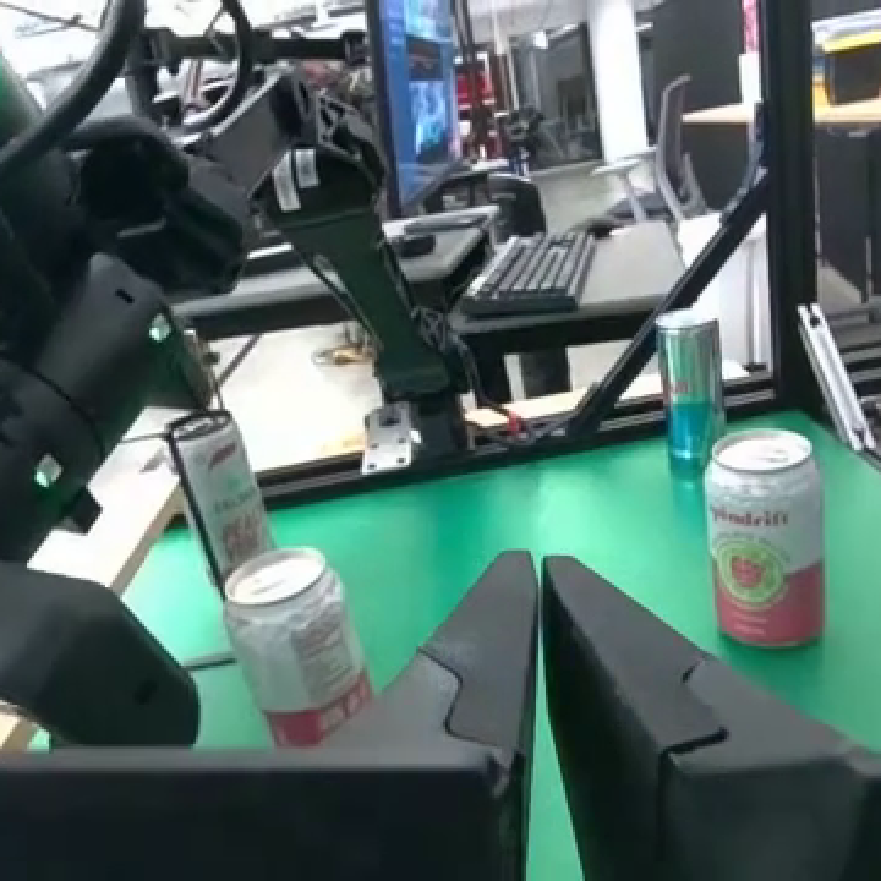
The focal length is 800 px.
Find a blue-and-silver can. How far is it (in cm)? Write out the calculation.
Position in the image: (688, 329)
Edges: (686, 309), (698, 468)
Size in the image = sqrt((698 - 686)^2 + (468 - 309)^2) = 159 px
Physical size: about 14.1 cm
Depth = focal length * physical size / size in the image = 800 * 14.1 / 159 = 70.9 cm
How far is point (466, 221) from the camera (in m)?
1.39
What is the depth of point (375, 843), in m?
0.04
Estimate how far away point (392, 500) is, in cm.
77.2
